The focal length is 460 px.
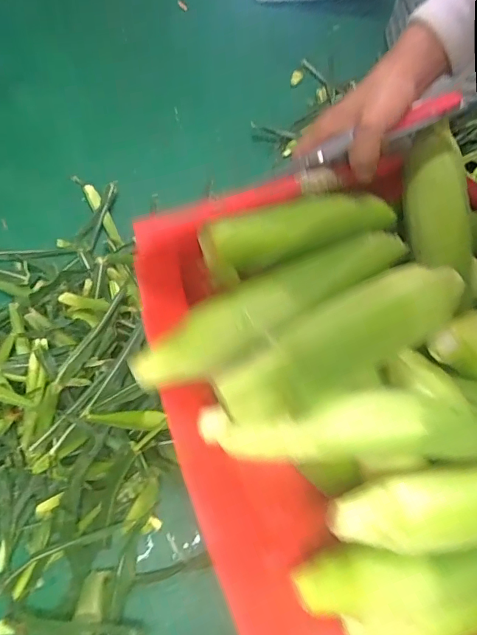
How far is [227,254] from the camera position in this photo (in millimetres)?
346

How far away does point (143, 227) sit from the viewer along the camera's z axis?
0.338 m

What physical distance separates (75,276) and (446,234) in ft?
2.820

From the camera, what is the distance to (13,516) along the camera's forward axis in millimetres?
935

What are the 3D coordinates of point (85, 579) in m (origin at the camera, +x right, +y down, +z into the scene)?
(-0.307, 0.526, 0.932)

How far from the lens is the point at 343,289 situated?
353mm

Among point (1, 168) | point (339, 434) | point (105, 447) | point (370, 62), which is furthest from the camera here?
point (370, 62)

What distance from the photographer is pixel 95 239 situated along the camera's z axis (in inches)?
47.51

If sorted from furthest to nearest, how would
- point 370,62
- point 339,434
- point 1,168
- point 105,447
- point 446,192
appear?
point 370,62, point 1,168, point 105,447, point 446,192, point 339,434

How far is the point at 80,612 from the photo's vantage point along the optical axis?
0.896 meters

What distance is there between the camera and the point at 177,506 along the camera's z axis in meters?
1.021

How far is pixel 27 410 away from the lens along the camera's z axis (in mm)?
904

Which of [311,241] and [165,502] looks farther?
[165,502]

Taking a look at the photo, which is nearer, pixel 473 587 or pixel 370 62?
pixel 473 587

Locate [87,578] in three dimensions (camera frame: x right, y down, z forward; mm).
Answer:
(-300, 522, 926)

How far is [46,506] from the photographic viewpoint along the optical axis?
3.107 feet

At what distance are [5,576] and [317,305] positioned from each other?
0.924 m

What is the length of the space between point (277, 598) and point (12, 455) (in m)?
0.768

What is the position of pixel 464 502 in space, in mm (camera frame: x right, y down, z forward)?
(161, 132, 332)

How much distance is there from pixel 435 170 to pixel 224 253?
227 millimetres

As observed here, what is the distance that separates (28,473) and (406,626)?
2.651 feet

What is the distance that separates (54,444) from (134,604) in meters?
0.357

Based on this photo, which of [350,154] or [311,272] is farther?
[350,154]
